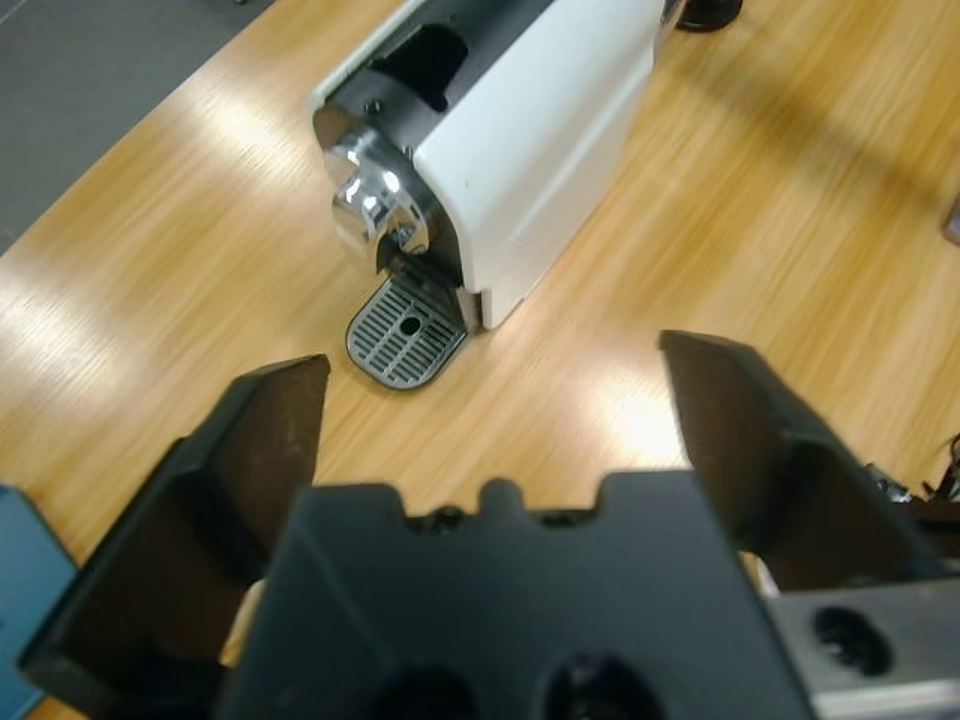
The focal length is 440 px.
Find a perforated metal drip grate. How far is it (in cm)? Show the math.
Pixel: (401, 338)
Opposite edges: (361, 310), (441, 366)
Apparent size = sqrt((441 - 361)^2 + (366 - 310)^2) = 98 px
True size ≈ 8.2 cm
Distance = focal length * true size / apparent size = 440 * 8.2 / 98 = 36.8 cm
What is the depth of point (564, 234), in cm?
37.6
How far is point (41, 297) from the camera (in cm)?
39.4
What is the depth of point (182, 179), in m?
0.421
